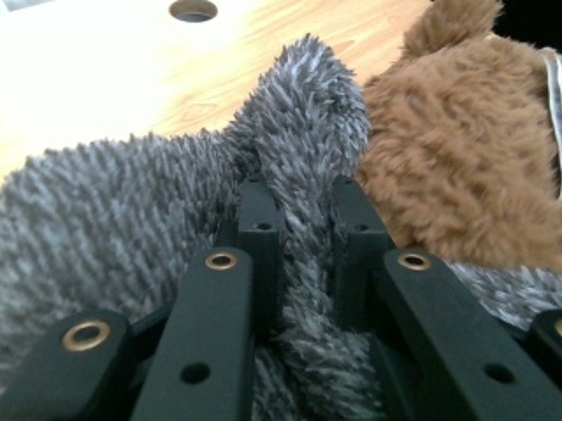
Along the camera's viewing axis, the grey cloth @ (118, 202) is 104 mm out.
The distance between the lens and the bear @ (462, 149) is 141 mm.
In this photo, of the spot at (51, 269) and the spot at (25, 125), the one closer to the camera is the spot at (51, 269).
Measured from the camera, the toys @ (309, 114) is 111 mm away.
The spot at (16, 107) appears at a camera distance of 279 mm.
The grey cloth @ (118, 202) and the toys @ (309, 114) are 60 mm apart.
